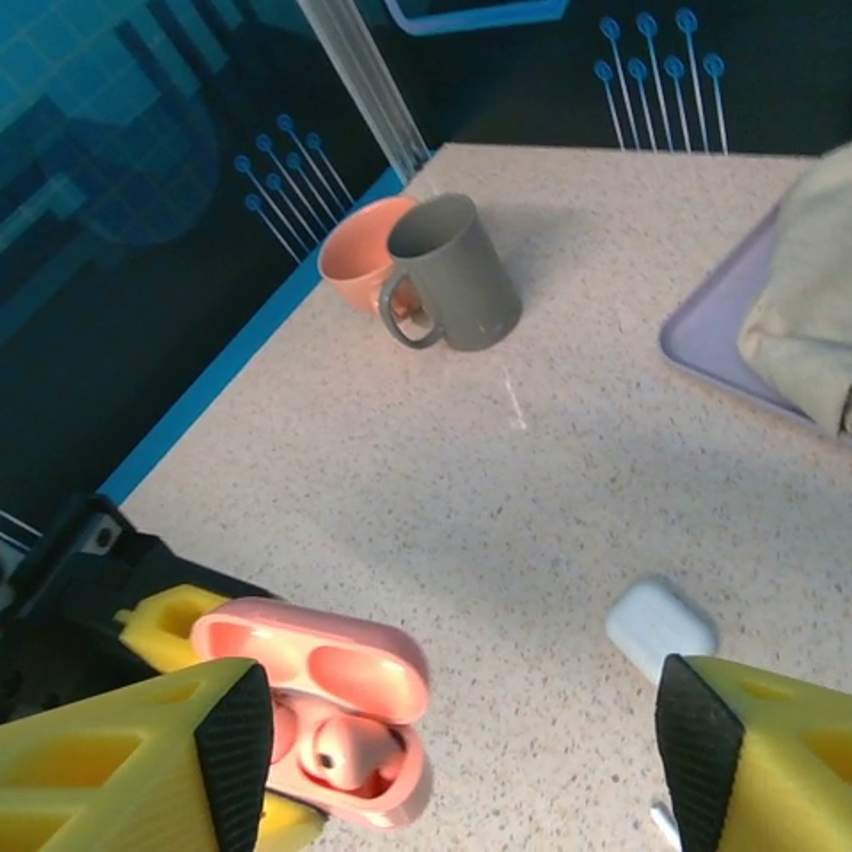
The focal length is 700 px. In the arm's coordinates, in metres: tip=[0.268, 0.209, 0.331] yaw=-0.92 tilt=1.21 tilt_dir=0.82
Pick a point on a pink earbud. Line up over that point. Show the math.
Pink earbud: at (354, 749)
Going straight down, the gripper lands: below the picture
Offset right in the picture: about -0.046 m
Offset up in the picture: about 0.010 m
Picture right, in the arm's axes = (cos(yaw), sin(yaw)) = (cos(-0.92), sin(-0.92)) = (0.606, -0.796)
Picture up, in the arm's axes = (-sin(yaw), cos(yaw)) = (0.796, 0.606)
Move = offset right * picture right + offset up * picture up = -0.046 * (0.606, -0.796) + 0.010 * (0.796, 0.606) = (-0.020, 0.043) m
New position = tip + move = (0.268, 0.209) + (-0.020, 0.043) = (0.248, 0.252) m
Distance to move = sqrt((-0.020)^2 + 0.043^2) = 0.047 m
Already lined up (within 0.02 m)? 0.047 >= 0.02, so no
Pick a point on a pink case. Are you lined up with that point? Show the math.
Pink case: at (331, 664)
Going straight down, the gripper lands: below the picture
Offset right in the picture: about -0.052 m
Offset up in the picture: about 0.028 m
Picture right, in the arm's axes = (cos(yaw), sin(yaw)) = (cos(-0.92), sin(-0.92)) = (0.606, -0.796)
Picture up, in the arm's axes = (-sin(yaw), cos(yaw)) = (0.796, 0.606)
Move = offset right * picture right + offset up * picture up = -0.052 * (0.606, -0.796) + 0.028 * (0.796, 0.606) = (-0.009, 0.058) m
New position = tip + move = (0.268, 0.209) + (-0.009, 0.058) = (0.259, 0.267) m
Distance to move = sqrt((-0.009)^2 + 0.058^2) = 0.059 m
Lined up (within 0.02 m)? 0.059 >= 0.02, so no
